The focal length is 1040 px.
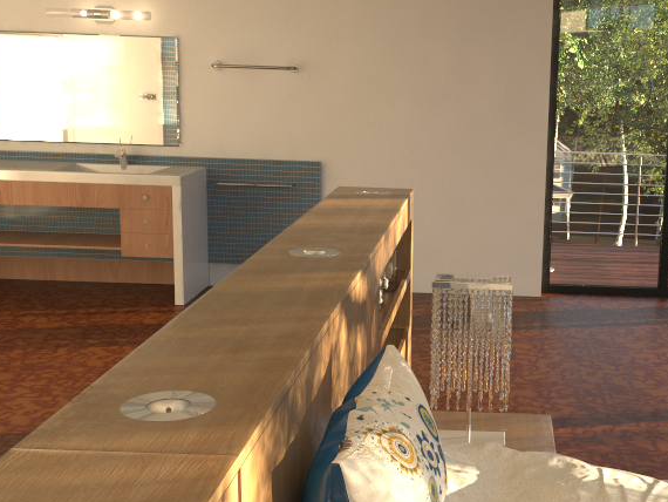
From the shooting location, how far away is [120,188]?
631 cm

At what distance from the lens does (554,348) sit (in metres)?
5.40

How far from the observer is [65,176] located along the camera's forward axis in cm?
635

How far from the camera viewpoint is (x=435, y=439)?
2.02 meters

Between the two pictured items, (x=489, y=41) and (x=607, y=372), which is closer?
(x=607, y=372)

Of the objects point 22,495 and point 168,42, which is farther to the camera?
point 168,42

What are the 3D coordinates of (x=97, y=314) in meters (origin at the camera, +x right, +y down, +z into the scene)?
(-1.32, 0.36, 6.17)

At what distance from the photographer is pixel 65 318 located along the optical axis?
6.10 m

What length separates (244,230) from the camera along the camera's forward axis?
6.79 m

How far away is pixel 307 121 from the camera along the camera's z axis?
662 centimetres

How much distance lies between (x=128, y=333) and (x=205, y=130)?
1561 mm

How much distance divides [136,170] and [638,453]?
3924mm

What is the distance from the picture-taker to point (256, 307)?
89.1 inches

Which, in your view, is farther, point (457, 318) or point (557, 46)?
point (557, 46)

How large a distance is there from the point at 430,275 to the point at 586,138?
1.33m

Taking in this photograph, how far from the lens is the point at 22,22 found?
679 cm

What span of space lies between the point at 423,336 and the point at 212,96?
2.14m

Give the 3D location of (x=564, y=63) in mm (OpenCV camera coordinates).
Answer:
(1442, -1182, 6402)

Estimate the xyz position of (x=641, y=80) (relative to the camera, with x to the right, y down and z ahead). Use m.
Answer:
(1.93, -1.08, 6.34)

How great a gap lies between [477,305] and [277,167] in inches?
148

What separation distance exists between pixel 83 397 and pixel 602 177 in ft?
17.3

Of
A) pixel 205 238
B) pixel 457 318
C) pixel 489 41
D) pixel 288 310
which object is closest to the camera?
pixel 288 310

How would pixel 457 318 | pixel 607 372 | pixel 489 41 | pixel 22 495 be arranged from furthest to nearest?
pixel 489 41 → pixel 607 372 → pixel 457 318 → pixel 22 495
